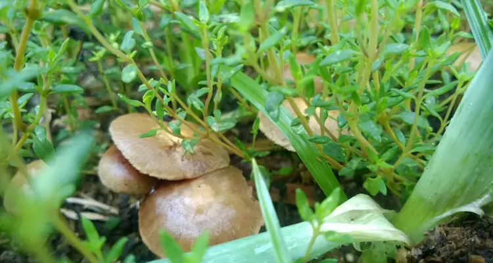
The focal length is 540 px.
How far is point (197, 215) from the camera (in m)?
0.146
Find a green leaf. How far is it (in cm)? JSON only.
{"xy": [288, 131], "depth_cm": 13.5}
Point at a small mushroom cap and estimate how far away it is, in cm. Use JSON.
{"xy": [200, 210], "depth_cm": 14.7}
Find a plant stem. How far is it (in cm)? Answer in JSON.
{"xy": [207, 73], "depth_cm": 13.1}
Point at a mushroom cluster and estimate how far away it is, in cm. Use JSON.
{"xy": [178, 184], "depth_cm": 15.3}
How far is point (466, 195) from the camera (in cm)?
12.2
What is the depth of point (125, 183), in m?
0.152
